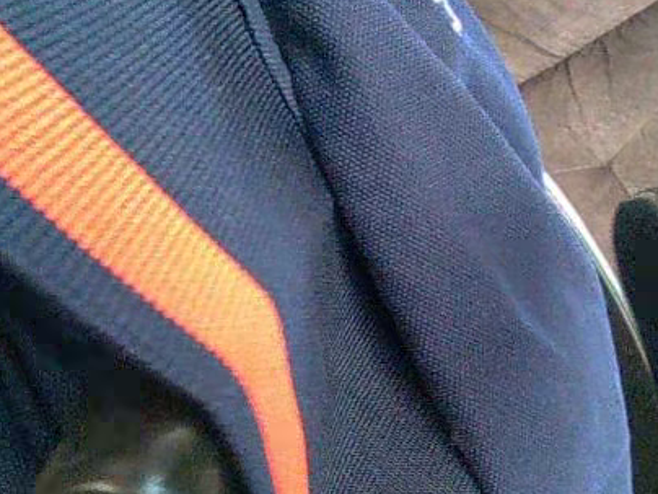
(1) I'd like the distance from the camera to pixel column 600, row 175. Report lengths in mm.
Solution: 776 mm
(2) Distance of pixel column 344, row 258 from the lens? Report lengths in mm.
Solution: 87 mm
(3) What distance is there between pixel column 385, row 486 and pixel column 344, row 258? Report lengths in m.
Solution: 0.030 m
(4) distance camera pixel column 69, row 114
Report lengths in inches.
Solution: 2.2 in
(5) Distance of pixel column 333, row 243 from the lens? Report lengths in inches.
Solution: 3.3 in
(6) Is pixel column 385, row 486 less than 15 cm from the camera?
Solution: yes
